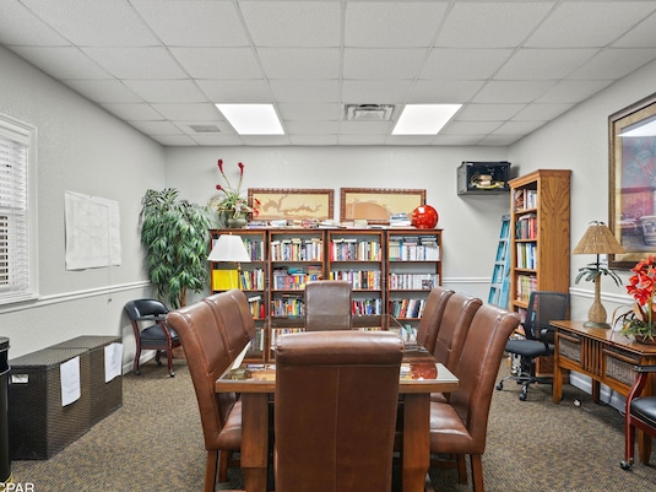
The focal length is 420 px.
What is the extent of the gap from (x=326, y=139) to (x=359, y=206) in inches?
39.7

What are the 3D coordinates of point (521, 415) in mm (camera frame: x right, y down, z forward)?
(1593, 1390, 3360)

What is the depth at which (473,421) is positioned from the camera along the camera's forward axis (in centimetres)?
193

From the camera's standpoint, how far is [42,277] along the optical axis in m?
3.35

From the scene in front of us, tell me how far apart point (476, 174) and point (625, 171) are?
2113 mm

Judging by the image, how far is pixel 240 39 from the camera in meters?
2.90

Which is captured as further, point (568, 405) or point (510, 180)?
point (510, 180)

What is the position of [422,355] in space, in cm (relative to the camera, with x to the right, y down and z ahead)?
(52, 60, 227)

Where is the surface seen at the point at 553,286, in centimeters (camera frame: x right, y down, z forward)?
(234, 42, 424)

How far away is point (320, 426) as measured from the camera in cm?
155

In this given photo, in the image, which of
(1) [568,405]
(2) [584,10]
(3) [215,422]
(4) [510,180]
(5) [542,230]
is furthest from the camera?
(4) [510,180]

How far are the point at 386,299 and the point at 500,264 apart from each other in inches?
66.4

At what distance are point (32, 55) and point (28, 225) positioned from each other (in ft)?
4.10

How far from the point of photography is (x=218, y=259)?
4.49 metres

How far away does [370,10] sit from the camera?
2541mm

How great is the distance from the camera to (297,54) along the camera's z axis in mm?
3116

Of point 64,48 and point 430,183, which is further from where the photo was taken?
point 430,183

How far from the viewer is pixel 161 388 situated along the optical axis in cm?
412

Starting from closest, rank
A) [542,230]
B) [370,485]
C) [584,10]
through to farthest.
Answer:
[370,485] → [584,10] → [542,230]

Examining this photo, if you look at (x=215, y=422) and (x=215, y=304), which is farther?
(x=215, y=304)

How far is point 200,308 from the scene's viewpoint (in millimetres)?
2213

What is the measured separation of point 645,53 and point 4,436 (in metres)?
4.98

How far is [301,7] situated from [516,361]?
12.8 feet
